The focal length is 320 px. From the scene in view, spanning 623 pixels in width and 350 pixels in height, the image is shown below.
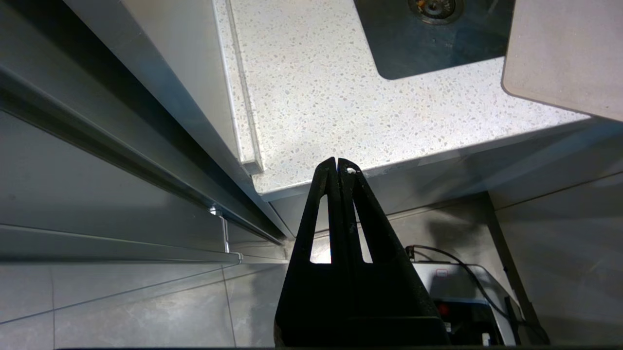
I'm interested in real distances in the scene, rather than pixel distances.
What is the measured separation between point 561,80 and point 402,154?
8.55 inches

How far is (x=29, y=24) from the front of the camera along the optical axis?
4.70 inches

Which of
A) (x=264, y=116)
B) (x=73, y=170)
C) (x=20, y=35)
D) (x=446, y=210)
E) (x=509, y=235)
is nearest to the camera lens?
(x=20, y=35)

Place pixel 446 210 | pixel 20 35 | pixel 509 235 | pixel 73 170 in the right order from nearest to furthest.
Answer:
pixel 20 35, pixel 73 170, pixel 509 235, pixel 446 210

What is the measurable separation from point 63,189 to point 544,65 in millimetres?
476

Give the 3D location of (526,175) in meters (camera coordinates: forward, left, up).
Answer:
(0.900, -0.603, 0.013)

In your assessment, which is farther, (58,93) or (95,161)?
(95,161)

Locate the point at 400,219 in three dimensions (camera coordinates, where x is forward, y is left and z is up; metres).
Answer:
(1.231, -0.332, -0.155)

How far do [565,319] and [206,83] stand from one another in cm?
111.6

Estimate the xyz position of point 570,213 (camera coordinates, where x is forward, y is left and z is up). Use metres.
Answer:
(0.778, -0.631, -0.083)

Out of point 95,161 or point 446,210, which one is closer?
point 95,161

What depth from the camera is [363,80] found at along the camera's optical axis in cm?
37.2

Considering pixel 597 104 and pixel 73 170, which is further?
pixel 597 104

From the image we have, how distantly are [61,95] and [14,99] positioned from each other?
0.050 ft

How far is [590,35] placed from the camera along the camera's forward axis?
0.389 m

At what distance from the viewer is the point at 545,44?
38.4 cm

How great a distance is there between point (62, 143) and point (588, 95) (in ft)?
1.632

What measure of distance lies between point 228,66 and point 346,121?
0.462 feet

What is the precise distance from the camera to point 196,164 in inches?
11.10

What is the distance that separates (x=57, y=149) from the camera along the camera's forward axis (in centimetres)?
13.4

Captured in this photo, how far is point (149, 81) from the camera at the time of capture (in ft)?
0.523

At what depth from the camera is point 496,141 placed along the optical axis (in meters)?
0.361

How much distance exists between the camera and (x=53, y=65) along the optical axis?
0.418 ft
